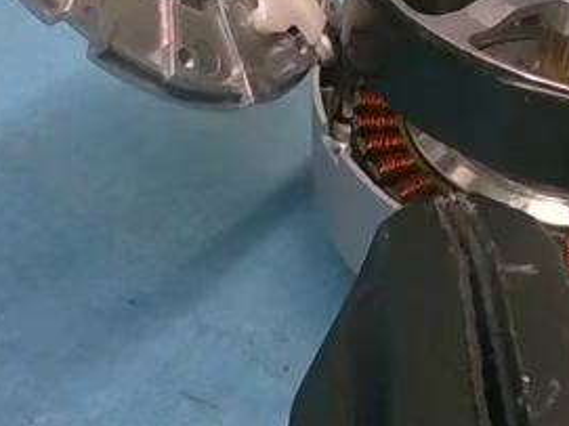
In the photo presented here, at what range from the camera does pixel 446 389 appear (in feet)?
0.212

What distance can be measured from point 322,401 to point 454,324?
0.043ft

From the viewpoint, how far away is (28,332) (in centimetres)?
15.7

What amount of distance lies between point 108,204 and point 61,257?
1.6cm

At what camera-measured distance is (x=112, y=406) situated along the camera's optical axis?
0.145 metres

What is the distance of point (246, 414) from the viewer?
14.2cm

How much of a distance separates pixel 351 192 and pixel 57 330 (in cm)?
6.1

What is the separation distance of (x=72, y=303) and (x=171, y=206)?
2.9cm

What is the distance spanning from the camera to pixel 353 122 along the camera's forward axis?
145mm

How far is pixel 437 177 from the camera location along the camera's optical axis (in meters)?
0.139

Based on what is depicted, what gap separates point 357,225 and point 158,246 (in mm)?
46

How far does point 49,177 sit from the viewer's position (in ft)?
0.609

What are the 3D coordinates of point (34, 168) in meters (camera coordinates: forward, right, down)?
(0.187, -0.055, -0.010)

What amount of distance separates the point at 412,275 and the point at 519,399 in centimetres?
1.7

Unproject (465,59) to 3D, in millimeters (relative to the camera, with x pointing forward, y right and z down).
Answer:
(119, 27, -23)

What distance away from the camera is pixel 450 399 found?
6.4cm

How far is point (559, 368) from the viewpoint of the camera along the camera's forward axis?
0.065 metres

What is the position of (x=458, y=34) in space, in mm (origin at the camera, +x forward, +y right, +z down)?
(127, 28, -28)
